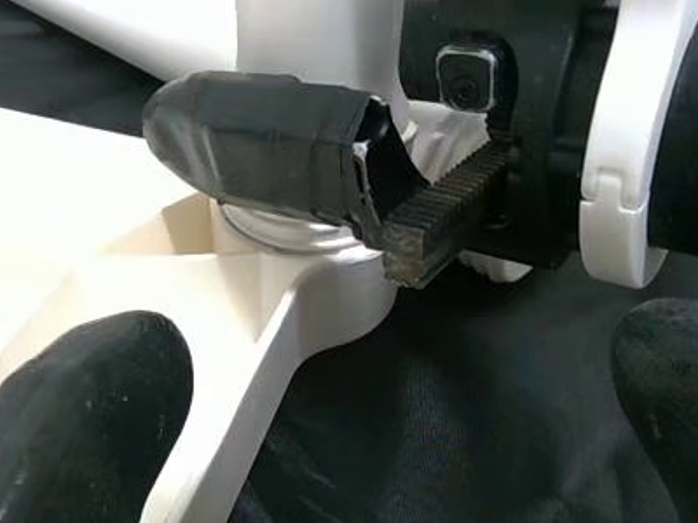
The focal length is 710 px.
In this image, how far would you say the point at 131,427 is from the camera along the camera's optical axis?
78mm

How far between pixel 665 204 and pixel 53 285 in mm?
143

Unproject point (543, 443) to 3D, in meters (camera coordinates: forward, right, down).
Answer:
(0.179, 0.050, 0.047)

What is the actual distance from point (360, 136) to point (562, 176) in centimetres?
3.6

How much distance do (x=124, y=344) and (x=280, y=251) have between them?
9.1cm

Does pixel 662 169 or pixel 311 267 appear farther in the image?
pixel 311 267

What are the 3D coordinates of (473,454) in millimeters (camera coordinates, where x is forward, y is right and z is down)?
(175, 31, 48)

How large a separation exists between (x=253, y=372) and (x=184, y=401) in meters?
0.045

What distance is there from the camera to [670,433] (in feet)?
0.274

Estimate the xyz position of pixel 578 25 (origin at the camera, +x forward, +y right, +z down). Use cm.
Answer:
(11.8, 3.8, -3.9)

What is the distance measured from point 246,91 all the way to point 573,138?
0.191 feet

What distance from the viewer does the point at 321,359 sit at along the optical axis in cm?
19.5

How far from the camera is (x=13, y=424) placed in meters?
0.066

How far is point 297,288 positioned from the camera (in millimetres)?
168

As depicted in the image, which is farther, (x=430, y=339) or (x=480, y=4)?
(x=430, y=339)

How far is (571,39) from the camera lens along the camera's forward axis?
0.386ft

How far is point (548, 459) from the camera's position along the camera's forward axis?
176 mm

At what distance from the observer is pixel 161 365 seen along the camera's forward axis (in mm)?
89

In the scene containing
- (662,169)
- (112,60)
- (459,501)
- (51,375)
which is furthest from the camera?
(112,60)

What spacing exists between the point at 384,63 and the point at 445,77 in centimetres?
2.2

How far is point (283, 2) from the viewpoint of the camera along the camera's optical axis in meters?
0.138

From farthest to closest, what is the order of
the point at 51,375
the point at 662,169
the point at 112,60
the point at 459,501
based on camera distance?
the point at 112,60 → the point at 459,501 → the point at 662,169 → the point at 51,375
